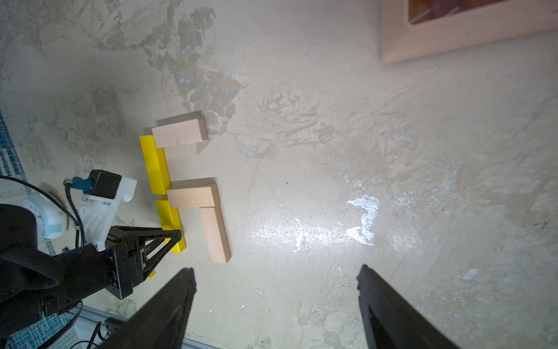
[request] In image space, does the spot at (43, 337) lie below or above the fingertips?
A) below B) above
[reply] A)
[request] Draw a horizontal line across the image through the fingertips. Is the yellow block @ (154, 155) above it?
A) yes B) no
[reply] A)
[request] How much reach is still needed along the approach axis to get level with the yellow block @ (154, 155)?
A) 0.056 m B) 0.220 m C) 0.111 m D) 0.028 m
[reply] B)
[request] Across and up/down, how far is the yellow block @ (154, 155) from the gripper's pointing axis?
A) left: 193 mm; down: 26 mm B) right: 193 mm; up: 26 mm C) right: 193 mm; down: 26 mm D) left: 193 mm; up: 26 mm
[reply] A)
